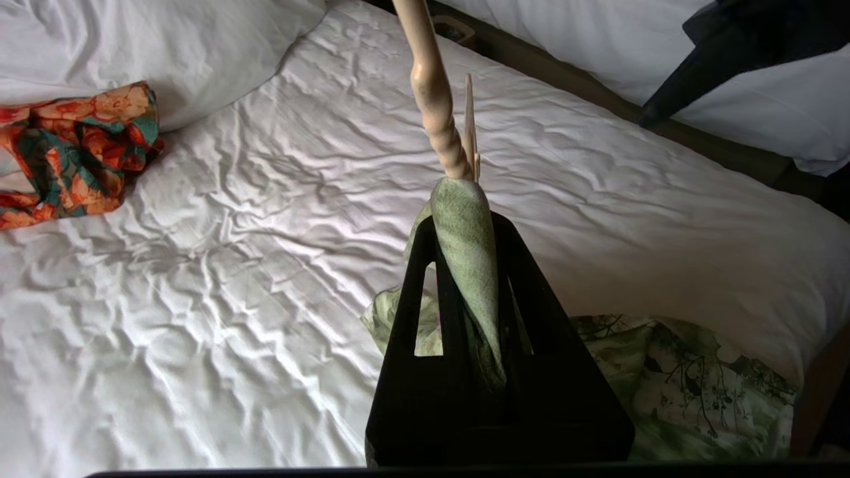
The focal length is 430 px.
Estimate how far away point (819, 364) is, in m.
0.497
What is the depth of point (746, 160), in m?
1.123
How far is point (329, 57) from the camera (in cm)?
96.7
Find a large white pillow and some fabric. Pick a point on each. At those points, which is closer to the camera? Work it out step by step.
Large white pillow: at (204, 47), depth ~ 84.0 cm
Fabric: at (81, 141), depth ~ 72.1 cm
Compare the depths: 72.1 < 84.0
Closer to the camera: fabric
